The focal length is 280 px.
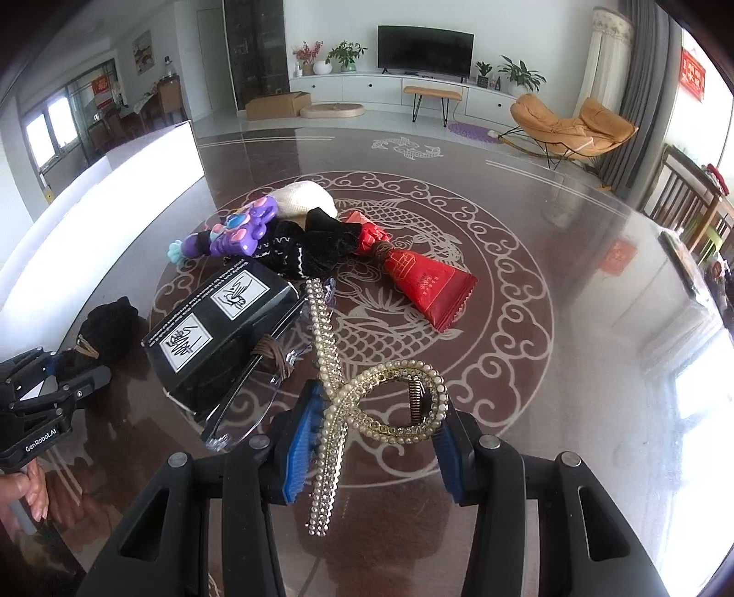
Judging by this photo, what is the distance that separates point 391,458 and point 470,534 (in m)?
0.066

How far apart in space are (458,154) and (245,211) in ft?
1.123

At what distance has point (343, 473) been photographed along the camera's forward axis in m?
0.136

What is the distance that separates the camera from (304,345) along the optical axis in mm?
181

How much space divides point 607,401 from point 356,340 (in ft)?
0.659

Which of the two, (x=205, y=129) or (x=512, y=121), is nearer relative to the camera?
(x=512, y=121)

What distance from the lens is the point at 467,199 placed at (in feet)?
0.964

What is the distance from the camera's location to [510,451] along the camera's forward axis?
68 mm

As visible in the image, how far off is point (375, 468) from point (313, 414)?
0.068 metres

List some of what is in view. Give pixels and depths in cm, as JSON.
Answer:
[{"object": "table", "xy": [574, 322], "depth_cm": 19.7}, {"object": "cream pouch", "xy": [308, 200], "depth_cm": 20.8}, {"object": "black box", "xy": [220, 326], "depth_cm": 14.4}, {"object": "red packet", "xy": [422, 280], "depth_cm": 18.9}, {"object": "black scrunchie", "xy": [308, 250], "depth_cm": 18.4}, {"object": "purple toy", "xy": [239, 232], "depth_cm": 16.9}]

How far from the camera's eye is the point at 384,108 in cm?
217.8

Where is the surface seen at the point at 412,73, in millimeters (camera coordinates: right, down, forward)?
(375, -2296, 1941)

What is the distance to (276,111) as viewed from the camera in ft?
6.964

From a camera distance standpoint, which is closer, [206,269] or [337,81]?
[206,269]

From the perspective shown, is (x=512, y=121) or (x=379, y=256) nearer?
(x=379, y=256)

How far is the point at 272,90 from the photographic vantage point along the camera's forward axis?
2266 mm

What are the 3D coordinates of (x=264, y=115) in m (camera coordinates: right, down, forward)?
(-1.092, -2.005, 2.177)

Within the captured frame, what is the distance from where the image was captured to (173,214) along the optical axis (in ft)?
0.947
